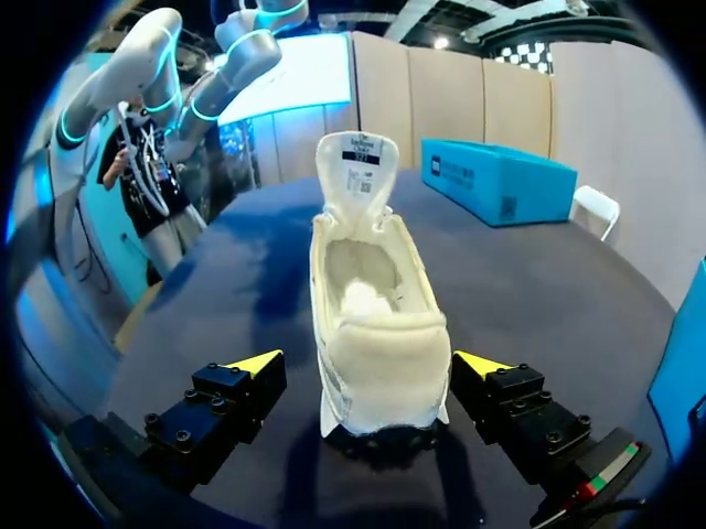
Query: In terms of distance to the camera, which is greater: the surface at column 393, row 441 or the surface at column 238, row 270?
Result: surface at column 238, row 270
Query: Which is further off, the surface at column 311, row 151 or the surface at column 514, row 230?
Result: surface at column 311, row 151
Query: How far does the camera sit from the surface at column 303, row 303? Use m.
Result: 0.261
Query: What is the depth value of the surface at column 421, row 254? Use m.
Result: 0.334
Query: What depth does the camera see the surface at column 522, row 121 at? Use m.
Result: 1.687
